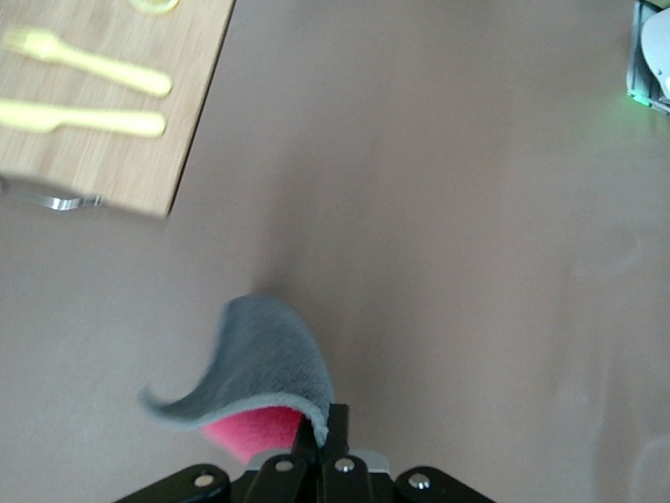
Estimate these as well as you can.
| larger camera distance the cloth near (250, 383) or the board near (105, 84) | the board |
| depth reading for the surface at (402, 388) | 21.1 in |
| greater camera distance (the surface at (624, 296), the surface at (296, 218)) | the surface at (624, 296) |
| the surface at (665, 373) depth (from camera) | 25.3 in |
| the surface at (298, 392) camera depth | 6.1 in |
